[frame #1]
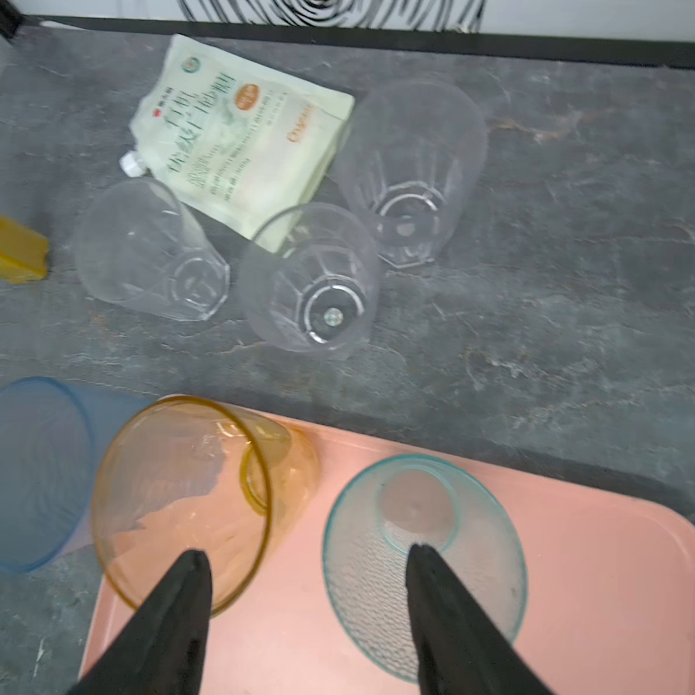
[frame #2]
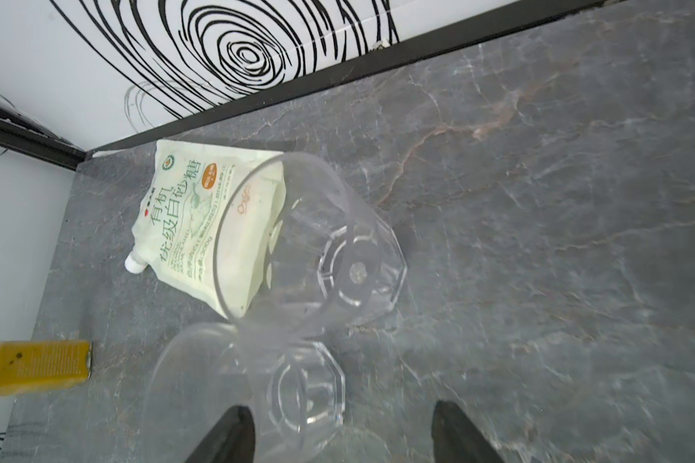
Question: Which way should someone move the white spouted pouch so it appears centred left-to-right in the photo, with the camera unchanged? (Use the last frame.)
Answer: right

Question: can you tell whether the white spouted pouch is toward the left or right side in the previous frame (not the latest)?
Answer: left

